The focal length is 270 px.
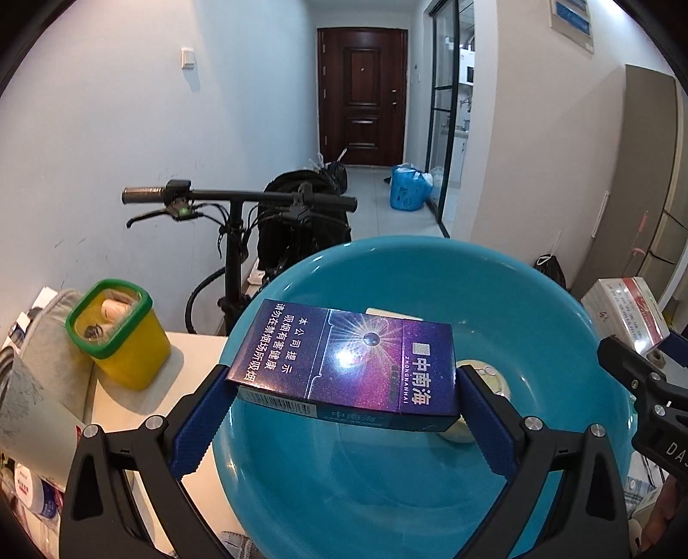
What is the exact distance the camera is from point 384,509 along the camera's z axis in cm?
15.0

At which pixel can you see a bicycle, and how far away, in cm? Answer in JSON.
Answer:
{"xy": [232, 207], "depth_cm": 44.9}

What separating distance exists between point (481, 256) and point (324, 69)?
3.68 meters

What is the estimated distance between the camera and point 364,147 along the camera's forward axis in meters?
3.28

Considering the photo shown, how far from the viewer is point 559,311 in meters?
0.21

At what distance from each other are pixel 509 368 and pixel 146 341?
0.39 metres

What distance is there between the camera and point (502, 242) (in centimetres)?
124.0

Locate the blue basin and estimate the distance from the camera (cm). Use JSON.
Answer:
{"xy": [430, 275], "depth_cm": 28.3}

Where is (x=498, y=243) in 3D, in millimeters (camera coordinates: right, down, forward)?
(839, -258, 1246)

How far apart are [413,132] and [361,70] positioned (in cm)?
114.0

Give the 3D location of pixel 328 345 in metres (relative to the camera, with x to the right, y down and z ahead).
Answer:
(-0.006, 0.023, 0.109)

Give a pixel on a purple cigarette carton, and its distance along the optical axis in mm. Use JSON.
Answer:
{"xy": [344, 357], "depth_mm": 105}

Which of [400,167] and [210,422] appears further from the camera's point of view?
[400,167]

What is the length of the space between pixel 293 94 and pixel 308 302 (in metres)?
2.44

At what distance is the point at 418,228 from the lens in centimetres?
204.7

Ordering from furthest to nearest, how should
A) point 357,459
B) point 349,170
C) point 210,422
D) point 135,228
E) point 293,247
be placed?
point 349,170, point 293,247, point 135,228, point 357,459, point 210,422

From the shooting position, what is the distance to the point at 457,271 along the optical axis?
0.28 m

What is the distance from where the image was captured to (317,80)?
2.63 meters

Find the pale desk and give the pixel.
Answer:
(129, 409)

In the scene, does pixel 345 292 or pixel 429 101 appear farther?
pixel 429 101

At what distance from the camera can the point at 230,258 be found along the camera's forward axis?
0.50 metres
